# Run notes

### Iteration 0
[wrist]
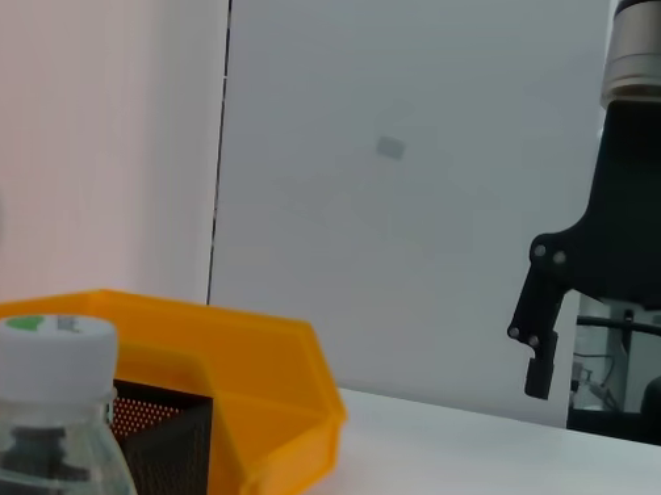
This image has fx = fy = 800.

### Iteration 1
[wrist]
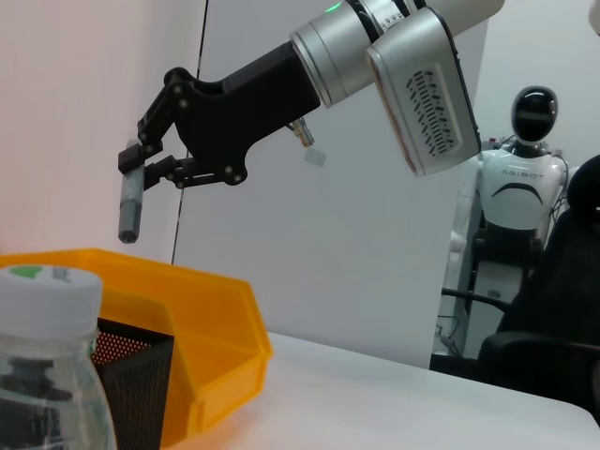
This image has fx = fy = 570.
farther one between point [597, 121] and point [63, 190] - point [597, 121]
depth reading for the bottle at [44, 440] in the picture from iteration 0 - 20 cm
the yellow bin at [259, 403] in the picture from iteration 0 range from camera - 55 cm

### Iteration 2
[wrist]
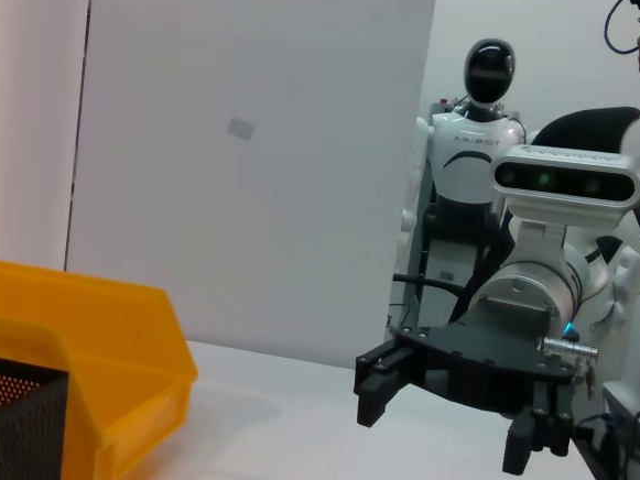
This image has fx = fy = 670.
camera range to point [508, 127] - 222 cm
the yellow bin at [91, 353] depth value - 50 cm
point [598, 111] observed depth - 175 cm
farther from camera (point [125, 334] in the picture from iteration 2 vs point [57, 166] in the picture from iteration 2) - point [57, 166] in the picture from iteration 2
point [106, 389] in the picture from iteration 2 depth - 50 cm
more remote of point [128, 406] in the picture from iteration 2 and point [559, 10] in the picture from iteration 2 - point [559, 10] in the picture from iteration 2
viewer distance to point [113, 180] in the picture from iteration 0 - 73 cm
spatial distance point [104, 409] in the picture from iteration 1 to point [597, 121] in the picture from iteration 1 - 258 cm
